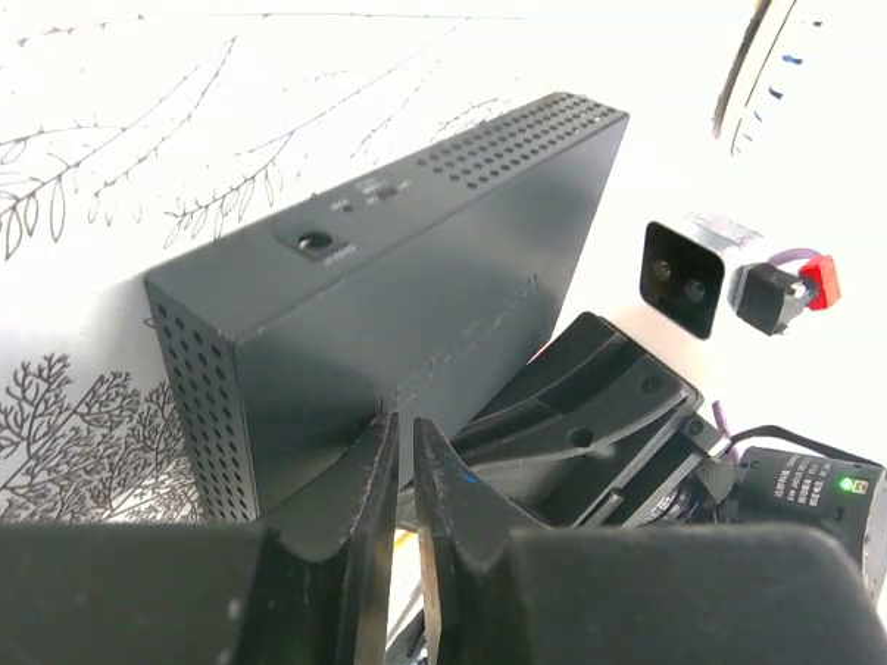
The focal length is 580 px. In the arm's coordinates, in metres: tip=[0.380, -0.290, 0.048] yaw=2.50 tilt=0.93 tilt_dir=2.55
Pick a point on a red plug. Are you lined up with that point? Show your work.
Red plug: pixel (818, 271)
Spot straight below the gripper: (318, 374)
Offset right in the image: about 0.149 m
Offset up in the image: about -0.009 m, after correcting for the viewing angle (in raw pixels, the point is above the landing spot)
Image right, in the arm's axes = (cos(yaw), sin(yaw)) = (cos(2.50), sin(2.50)) = (-0.801, 0.598)
Image up, in the arm's axes = (-sin(yaw), cos(yaw)) = (-0.598, -0.801)
Move = offset right * image right + offset up * image up = 0.149 * (-0.801, 0.598) + (-0.009) * (-0.598, -0.801) = (-0.114, 0.096) m
Target = tip + move = (0.380, -0.290) + (-0.114, 0.096) = (0.266, -0.194) m
Distance to move = sqrt((-0.114)^2 + 0.096^2) = 0.149 m
Lined up (within 0.02 m)? 0.149 >= 0.02, so no
